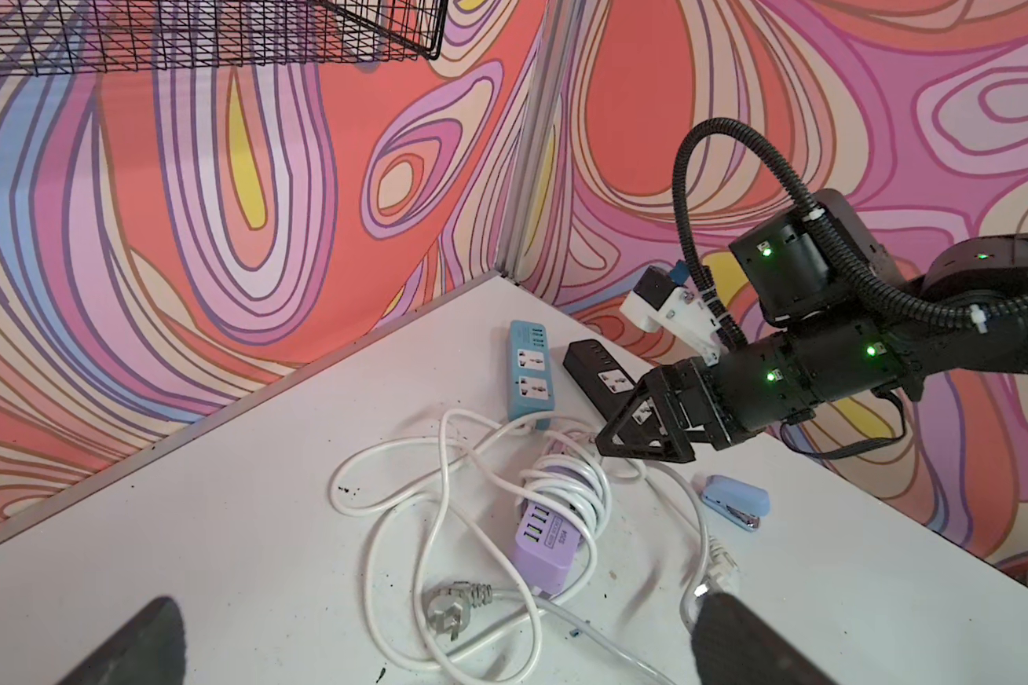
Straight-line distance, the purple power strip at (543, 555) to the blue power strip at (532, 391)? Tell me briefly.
~9.2 in
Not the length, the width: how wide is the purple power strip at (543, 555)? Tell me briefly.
Looks like 1.9 in.
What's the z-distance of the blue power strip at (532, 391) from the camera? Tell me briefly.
Looks like 25.1 in.
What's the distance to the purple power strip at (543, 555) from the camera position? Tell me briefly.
Maybe 16.8 in.
